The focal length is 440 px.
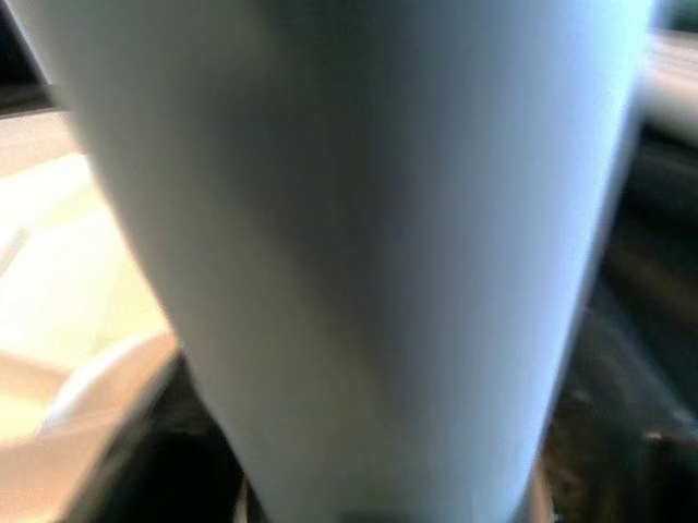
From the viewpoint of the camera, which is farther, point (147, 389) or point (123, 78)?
point (147, 389)

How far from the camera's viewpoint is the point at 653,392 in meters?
0.059

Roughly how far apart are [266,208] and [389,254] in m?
0.015

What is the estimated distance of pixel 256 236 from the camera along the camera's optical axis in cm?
5.3

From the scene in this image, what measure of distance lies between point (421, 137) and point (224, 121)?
21mm

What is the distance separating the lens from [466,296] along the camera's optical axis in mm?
54

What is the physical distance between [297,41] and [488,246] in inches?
1.20

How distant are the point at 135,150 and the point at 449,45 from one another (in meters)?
0.037

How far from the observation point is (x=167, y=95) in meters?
0.046

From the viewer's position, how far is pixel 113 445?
6.0 centimetres

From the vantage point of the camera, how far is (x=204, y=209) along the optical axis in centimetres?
5.3

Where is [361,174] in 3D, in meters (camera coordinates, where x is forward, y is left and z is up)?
(0.048, -0.001, 0.009)

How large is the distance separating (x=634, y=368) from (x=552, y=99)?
1.56 inches

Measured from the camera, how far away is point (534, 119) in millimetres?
47

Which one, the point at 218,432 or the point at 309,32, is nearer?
the point at 309,32

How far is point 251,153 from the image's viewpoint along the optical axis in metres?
0.049

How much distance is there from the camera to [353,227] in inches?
2.01

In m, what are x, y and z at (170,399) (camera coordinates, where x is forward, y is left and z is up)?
(0.064, 0.026, -0.021)

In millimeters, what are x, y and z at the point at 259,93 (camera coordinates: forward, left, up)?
(46, 9, 17)

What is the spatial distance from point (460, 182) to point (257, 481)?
0.172 ft
